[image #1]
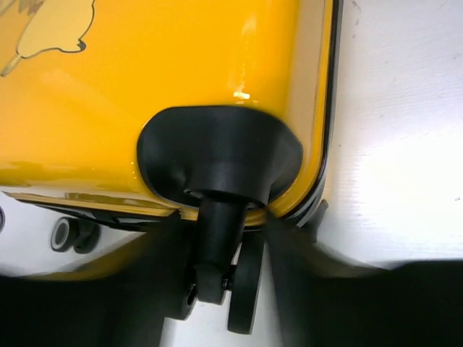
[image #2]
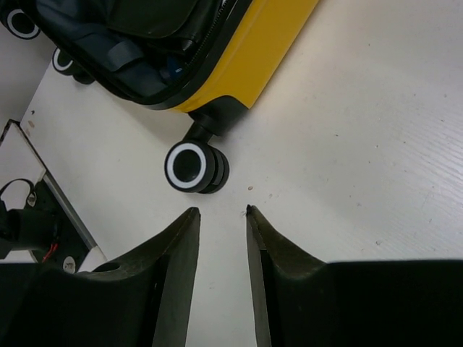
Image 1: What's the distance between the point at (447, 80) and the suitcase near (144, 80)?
311 mm.

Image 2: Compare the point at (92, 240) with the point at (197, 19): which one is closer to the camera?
The point at (197, 19).

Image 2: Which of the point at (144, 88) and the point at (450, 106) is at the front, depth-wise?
The point at (450, 106).

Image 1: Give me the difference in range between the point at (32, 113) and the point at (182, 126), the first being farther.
64 mm.

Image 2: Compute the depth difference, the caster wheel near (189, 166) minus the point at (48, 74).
-286 mm.

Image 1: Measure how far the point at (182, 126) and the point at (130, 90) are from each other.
51 mm.

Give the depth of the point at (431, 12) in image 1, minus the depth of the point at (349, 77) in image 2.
67 mm.

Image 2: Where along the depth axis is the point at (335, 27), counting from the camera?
282 mm.

